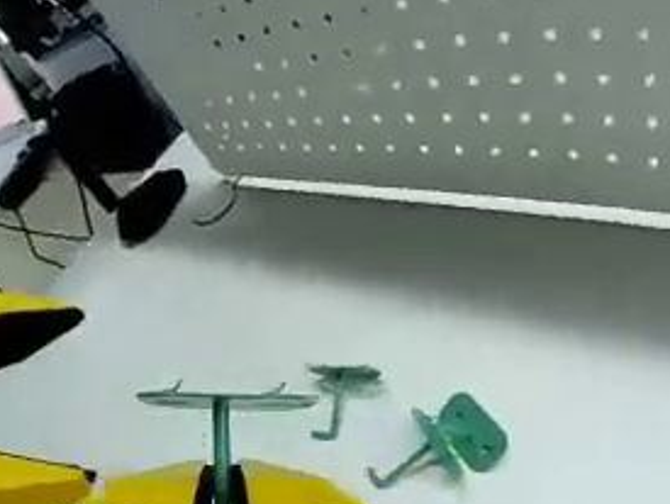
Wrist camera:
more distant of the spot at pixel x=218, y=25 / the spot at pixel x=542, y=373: spot at pixel x=218, y=25
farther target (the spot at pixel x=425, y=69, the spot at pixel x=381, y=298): spot at pixel x=381, y=298
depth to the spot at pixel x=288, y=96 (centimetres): 36.2
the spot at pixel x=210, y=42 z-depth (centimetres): 35.1
